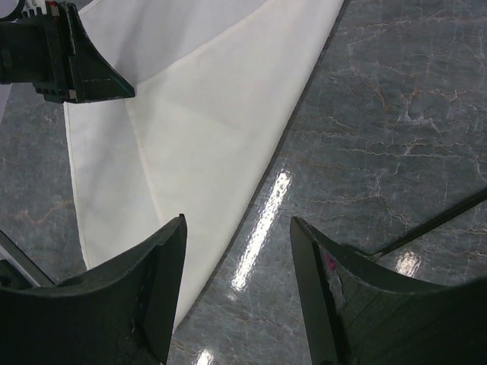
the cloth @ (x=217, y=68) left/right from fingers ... left: 2.6 cm
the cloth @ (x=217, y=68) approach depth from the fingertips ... 25.0 cm
